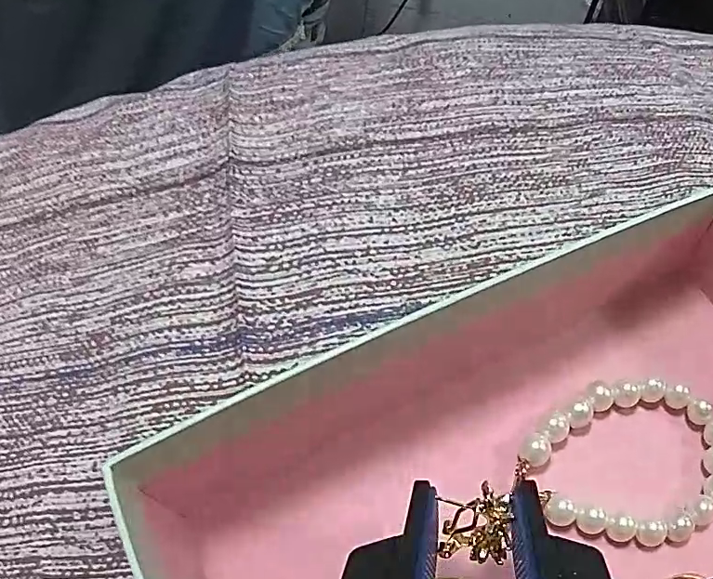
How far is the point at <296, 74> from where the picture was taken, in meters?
0.272 m
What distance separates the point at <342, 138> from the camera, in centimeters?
23.7 cm
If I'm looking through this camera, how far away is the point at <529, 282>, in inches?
5.5 in
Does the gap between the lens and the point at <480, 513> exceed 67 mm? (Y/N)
Y
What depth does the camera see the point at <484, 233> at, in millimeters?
204 mm
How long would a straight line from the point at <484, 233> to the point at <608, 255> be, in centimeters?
6.1 cm
